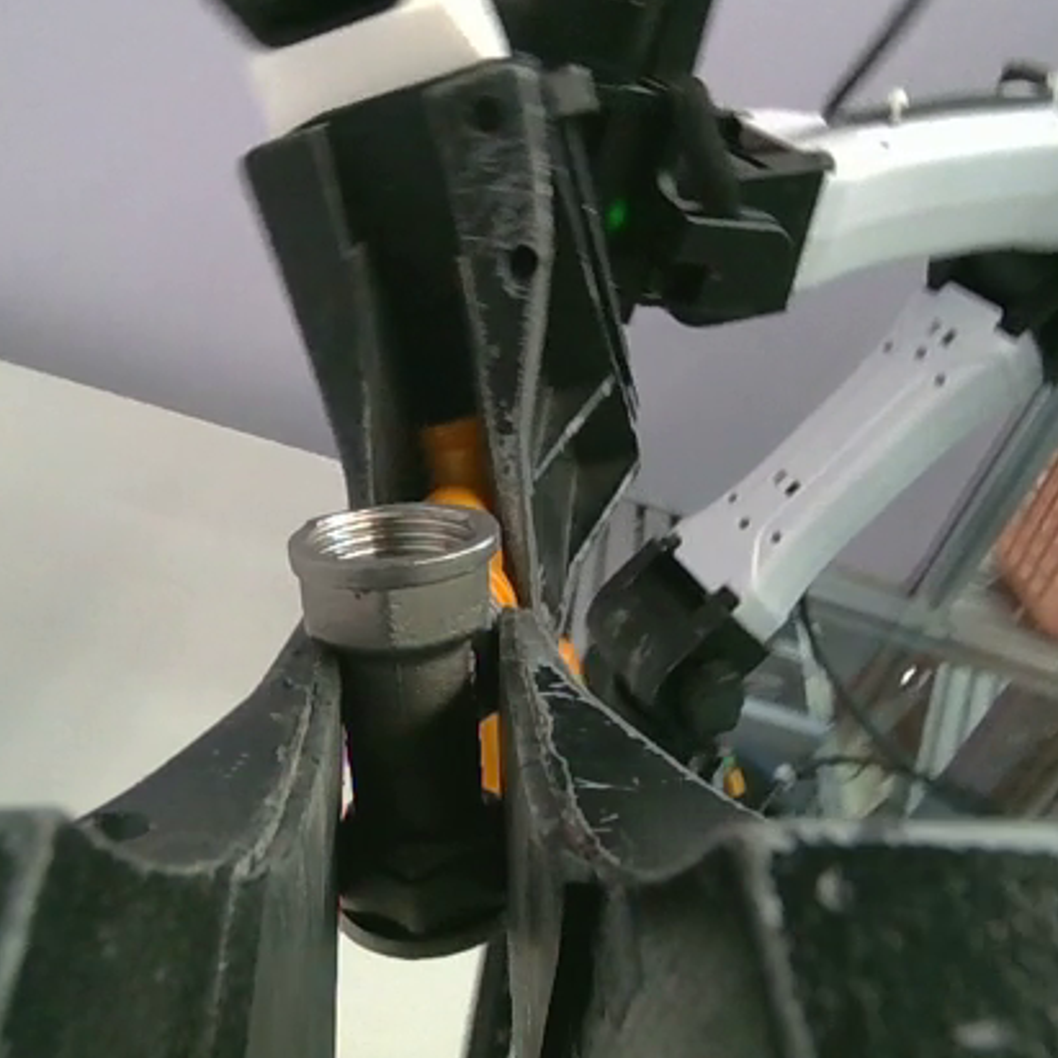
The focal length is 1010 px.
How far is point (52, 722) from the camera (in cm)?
54.7
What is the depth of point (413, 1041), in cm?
44.9
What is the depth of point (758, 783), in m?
0.62
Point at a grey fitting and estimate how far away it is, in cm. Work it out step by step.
Location: (397, 567)
Opposite edges: (300, 588), (487, 569)
Size in pixels = sqrt((487 - 300)^2 + (588 - 569)^2) = 188 px
Real size ≈ 2.2 cm
Distance = focal length * real size / size in pixels = 1010 * 2.2 / 188 = 11.8 cm
